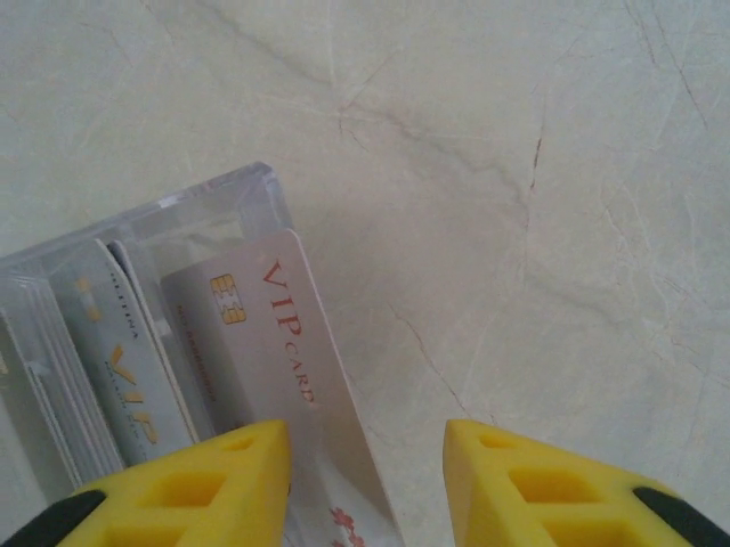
**I'd like the distance from the camera to the surface at (299, 58). Answer in a sentence.**
The surface at (299, 58) has a depth from the camera of 14.7 cm.

**From this vantage point, how far off is the surface at (554, 125)? Answer in a sentence.**
The distance between the lens and the surface at (554, 125) is 15.4 cm.

**Depth of the surface at (535, 121) from the viewer? Answer in a sentence.**
Measured from the camera, the surface at (535, 121) is 15.3 cm away.

**Of the surface at (472, 450) and the surface at (646, 158), which has the smaller depth? Answer in a sentence.**
Of the two, the surface at (472, 450) and the surface at (646, 158), the one nearest the camera is the surface at (472, 450).

**What's the depth to the surface at (359, 283)? Answer in a sentence.**
Seen from the camera, the surface at (359, 283) lies at a depth of 15.4 cm.

**What's the depth of the surface at (706, 329) in this frame? Answer in a sentence.**
The z-distance from the camera to the surface at (706, 329) is 16.2 cm.

